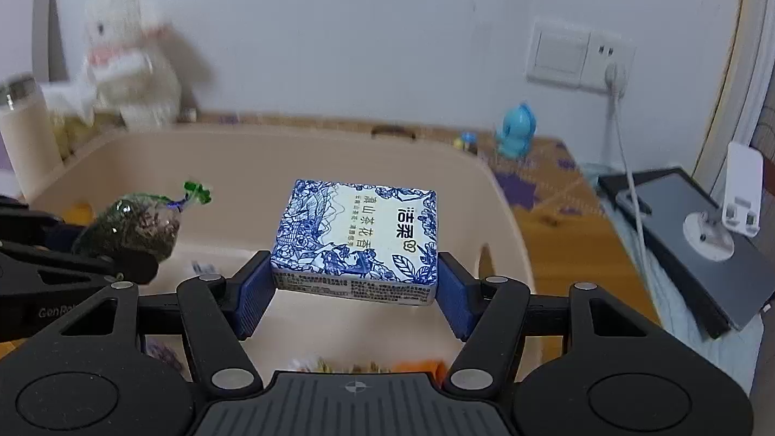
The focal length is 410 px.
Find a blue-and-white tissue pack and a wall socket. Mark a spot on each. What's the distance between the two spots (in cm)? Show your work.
Blue-and-white tissue pack: pixel (357, 237), depth ≈ 13.7 cm
Wall socket: pixel (580, 55), depth ≈ 50.8 cm
Difference in the image plane ≈ 37.5 cm
Depth difference = 50.8 - 13.7 = 37.1 cm
Total distance = √(difference in the image plane² + depth difference²) = √(37.5² + 37.1²) = 52.8 cm
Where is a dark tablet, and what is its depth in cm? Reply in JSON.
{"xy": [666, 212], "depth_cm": 46.0}
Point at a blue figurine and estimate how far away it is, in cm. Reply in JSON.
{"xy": [517, 128], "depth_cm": 49.6}
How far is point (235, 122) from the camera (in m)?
0.588
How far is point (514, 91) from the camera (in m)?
0.555
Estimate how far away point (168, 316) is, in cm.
8.5
